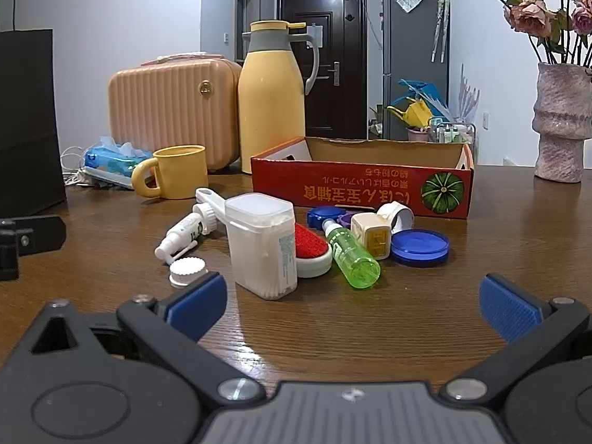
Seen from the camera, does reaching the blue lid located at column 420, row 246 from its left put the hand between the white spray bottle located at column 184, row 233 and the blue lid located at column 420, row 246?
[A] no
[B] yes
B
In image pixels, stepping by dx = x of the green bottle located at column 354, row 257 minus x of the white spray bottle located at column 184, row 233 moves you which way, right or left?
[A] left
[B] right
B
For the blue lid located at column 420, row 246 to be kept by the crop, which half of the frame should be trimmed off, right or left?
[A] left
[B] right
A
